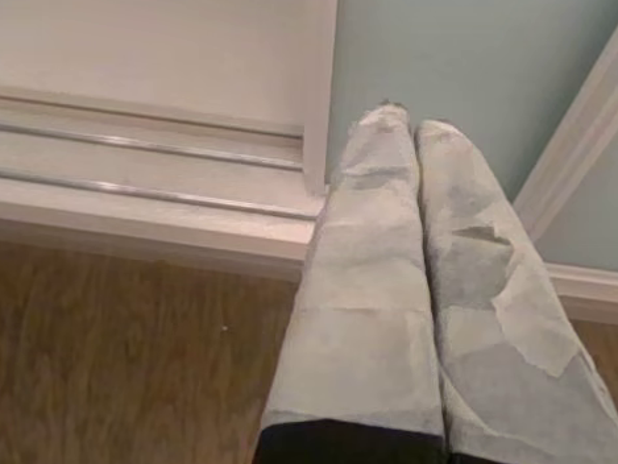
From the lens, the spot at pixel 597,67 is about 42 centimeters away.
The camera sees the spot at pixel 565,79 at a depth of 47 centimeters.
The distance between the camera and the spot at pixel 497,125 comes out to 52 centimeters.
